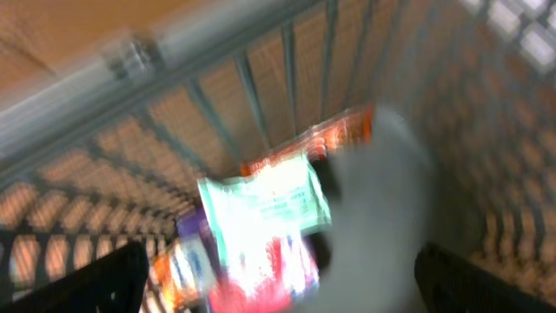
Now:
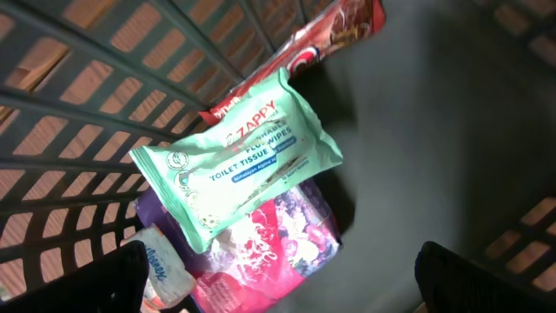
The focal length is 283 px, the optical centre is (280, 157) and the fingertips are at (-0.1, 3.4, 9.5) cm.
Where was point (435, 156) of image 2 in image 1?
[392, 231]
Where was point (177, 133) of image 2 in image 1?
[220, 174]
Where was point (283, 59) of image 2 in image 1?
[302, 145]
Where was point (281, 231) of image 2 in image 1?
[282, 262]
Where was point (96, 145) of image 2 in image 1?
[173, 170]
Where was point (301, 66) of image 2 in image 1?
[314, 155]
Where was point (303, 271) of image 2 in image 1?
[292, 294]
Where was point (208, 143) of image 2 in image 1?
[248, 191]
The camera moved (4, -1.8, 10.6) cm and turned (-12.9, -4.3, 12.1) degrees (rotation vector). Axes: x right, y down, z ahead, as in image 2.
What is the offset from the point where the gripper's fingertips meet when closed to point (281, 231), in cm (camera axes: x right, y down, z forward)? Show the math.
Same point in image 1: (282, 262)
Lens distortion: small
Corrected for the turn = (282, 262) rotated by (12.9, 4.3, -12.1) degrees = (317, 190)
Disparity in y = 190 - 231 = -41 px
Pixels from centre = 190 - 157 = 33 px
Depth = (focal length * move down - pixels from centre * move ahead) / disparity = (283 * (-1.8) - 33 * 10.6) / (-41) = (-509.4 - 349.8) / (-41) = -859.2 / (-41) = 21.0 cm
Right of the camera = (x - centre x) * depth / focal length = (281 - 280) * 21.0 / 283 = 0.1 cm
Down from the camera = (y - centre y) * depth / focal length = (231 - 157) * 21.0 / 283 = 5.5 cm
From the fingertips = (right, down, depth) - fingertips = (0.1, 5.5, 21.0) - (-0.1, 3.4, 9.5) = (0.2, 2.1, 11.5) cm
Between the fingers? no
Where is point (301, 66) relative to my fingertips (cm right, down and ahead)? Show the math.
Same point in image 1: (314, 155)
Lens distortion: small
Corrected for the turn = (314, 155) rotated by (12.9, 4.3, -12.1) degrees = (329, 80)
Disparity in x = 329 - 301 = 28 px
Pixels from centre = 329 - 280 = 49 px
Depth = (focal length * move right - pixels from centre * move ahead) / disparity = (283 * 4 - 49 * 10.6) / 28 = (1132 - 519.4) / 28 = 612.6 / 28 = 21.9 cm
Right of the camera = (x - centre x) * depth / focal length = (301 - 280) * 21.9 / 283 = 1.6 cm
Down from the camera = (y - centre y) * depth / focal length = (66 - 157) * 21.9 / 283 = -7.0 cm
From the fingertips = (right, down, depth) - fingertips = (1.6, -7.0, 21.9) - (-0.1, 3.4, 9.5) = (1.7, -10.4, 12.4) cm
Between the fingers? no
